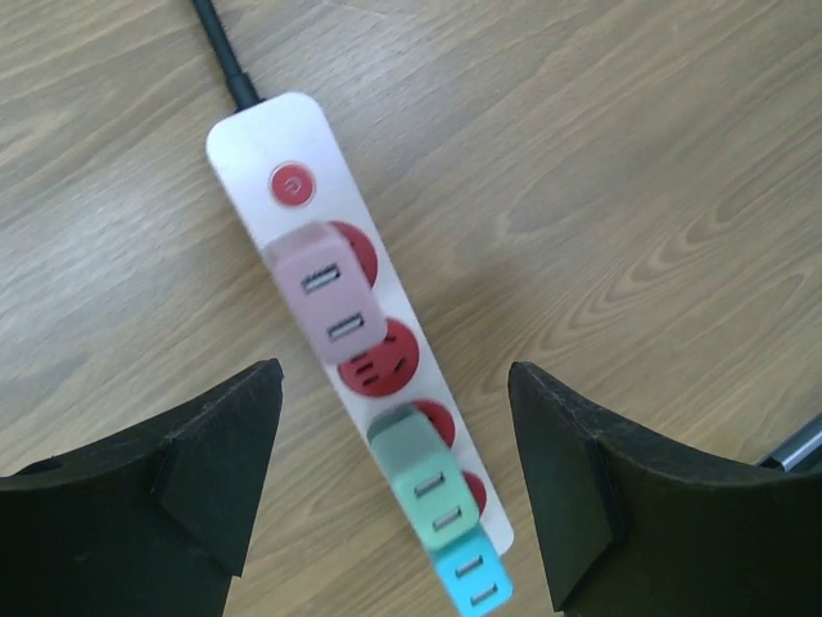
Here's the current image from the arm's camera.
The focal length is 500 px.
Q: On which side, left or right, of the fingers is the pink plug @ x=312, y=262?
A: Left.
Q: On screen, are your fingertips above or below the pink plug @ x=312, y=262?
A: Below.
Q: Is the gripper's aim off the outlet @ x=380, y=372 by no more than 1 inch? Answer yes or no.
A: No.
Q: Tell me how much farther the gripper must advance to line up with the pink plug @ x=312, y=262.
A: 1.1 inches.
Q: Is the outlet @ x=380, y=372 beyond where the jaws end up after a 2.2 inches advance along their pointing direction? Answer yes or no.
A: No.
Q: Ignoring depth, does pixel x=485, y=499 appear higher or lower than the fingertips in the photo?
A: Lower.
